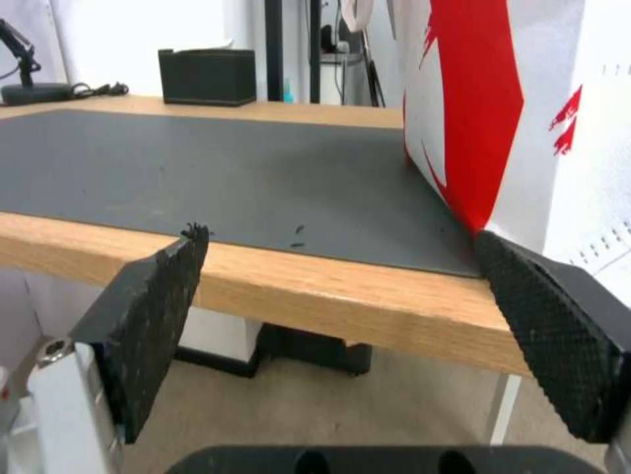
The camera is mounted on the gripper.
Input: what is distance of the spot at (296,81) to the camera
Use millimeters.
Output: About 1391 millimeters.
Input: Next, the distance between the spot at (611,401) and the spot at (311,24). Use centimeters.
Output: About 154.4 centimeters.
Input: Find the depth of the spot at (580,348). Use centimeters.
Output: About 7.8 centimeters.
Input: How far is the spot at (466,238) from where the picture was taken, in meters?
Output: About 0.260 meters.
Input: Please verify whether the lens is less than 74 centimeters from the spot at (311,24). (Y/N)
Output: N.
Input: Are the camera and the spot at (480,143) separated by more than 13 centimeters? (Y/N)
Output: Y.
